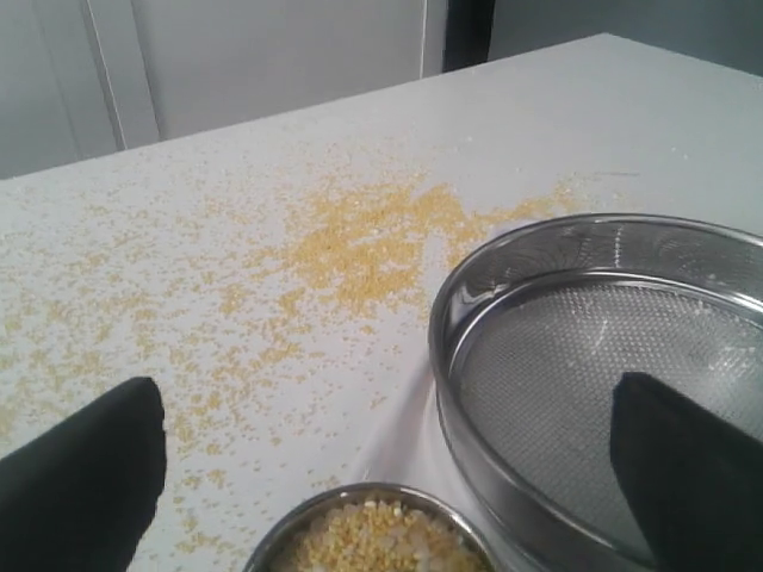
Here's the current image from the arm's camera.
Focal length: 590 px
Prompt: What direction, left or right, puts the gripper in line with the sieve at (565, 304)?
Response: right

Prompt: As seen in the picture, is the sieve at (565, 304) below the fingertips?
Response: no

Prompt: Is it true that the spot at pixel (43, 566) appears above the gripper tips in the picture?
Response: no

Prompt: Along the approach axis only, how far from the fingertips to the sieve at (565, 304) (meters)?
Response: around 0.202 m

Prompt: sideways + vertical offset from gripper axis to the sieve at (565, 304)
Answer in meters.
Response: 0.103 m to the right / 0.069 m down

